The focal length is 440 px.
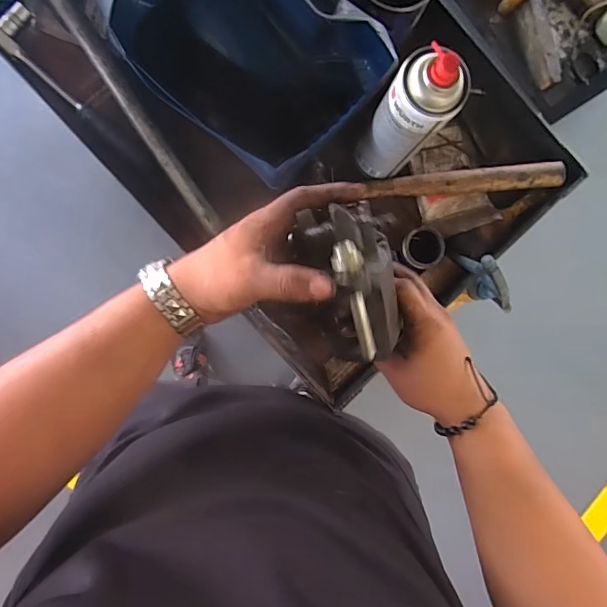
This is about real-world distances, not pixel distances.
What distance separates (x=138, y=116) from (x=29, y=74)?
0.130 m

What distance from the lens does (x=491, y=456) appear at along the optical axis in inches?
13.95

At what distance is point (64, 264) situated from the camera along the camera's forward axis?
1.556m

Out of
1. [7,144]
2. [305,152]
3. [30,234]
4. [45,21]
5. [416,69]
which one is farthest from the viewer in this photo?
[30,234]

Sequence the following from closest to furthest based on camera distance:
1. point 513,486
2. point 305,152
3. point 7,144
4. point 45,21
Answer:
point 513,486 → point 305,152 → point 45,21 → point 7,144

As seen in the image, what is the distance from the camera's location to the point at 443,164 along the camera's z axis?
0.586m

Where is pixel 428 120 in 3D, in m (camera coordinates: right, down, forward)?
(0.115, -0.168, 0.406)

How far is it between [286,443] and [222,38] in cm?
52.1

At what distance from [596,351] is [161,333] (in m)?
1.790

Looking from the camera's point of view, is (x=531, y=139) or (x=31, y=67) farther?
(x=531, y=139)

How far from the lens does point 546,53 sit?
132.0 centimetres

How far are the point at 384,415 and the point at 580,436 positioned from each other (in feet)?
3.691

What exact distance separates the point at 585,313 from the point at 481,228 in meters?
1.408

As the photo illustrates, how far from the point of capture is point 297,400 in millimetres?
521

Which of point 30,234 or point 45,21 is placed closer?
point 45,21

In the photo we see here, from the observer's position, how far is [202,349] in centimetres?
128.8

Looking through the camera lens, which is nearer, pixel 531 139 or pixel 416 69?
pixel 416 69

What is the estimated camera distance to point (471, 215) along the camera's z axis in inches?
22.86

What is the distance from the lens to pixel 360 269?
0.966ft

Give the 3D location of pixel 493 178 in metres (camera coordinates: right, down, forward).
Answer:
(0.242, -0.160, 0.564)

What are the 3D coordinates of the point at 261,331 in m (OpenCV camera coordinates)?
(-0.052, 0.035, 0.552)

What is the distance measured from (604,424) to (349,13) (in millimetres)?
1736

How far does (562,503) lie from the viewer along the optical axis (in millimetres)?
341
